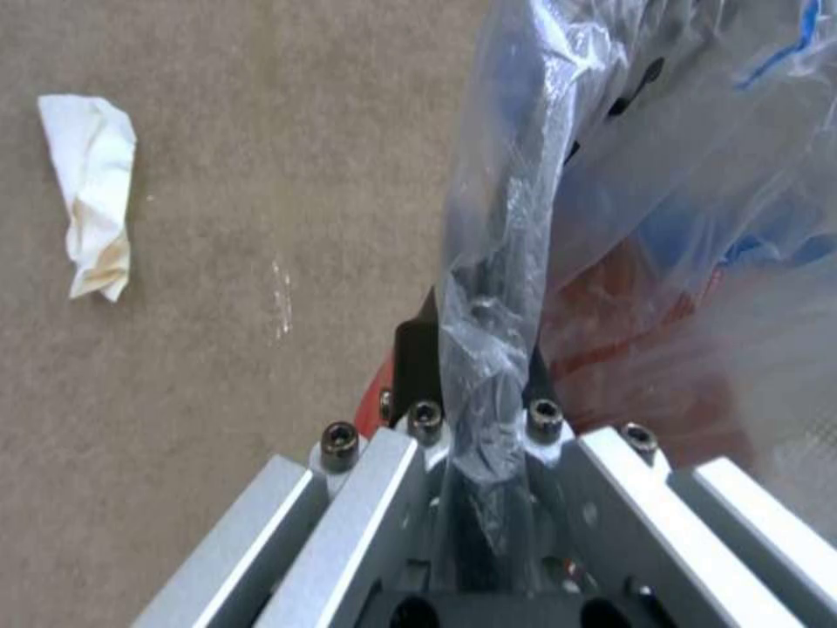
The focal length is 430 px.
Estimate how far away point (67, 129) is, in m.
0.47
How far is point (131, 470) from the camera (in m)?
0.39
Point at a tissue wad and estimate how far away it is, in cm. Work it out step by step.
Position in the image: (91, 197)
Edge pixels: (83, 96), (116, 301)
Apparent size = sqrt((116 - 83)^2 + (301 - 96)^2) = 208 px
True size: about 21.4 cm
Distance from the camera = focal length * true size / apparent size = 430 * 21.4 / 208 = 44.2 cm
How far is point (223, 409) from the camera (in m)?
0.44
